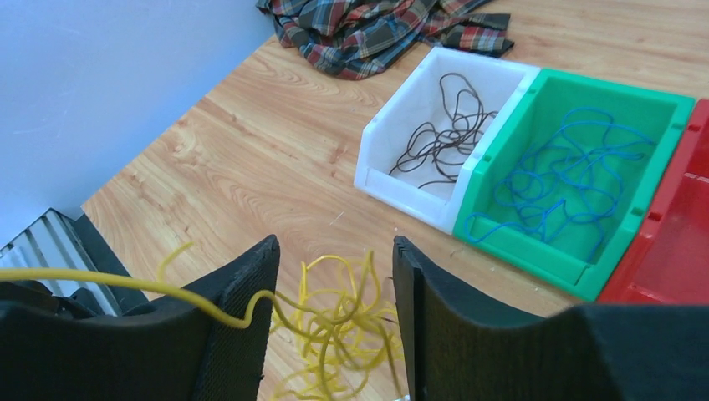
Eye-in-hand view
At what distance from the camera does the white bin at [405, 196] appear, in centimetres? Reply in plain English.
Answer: Relative to the camera, the white bin at [405, 196] sits at a depth of 36 centimetres.
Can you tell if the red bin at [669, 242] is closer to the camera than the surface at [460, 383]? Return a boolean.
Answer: false
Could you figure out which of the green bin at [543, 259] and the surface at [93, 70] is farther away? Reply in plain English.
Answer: Seen from the camera, of the green bin at [543, 259] and the surface at [93, 70] the further one is the surface at [93, 70].
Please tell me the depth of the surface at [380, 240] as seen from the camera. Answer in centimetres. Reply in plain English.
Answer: The surface at [380, 240] lies at roughly 38 centimetres from the camera.
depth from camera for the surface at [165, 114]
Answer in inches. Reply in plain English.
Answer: The range from the camera to the surface at [165, 114] is 25 inches.
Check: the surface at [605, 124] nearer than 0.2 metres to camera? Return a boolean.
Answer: false
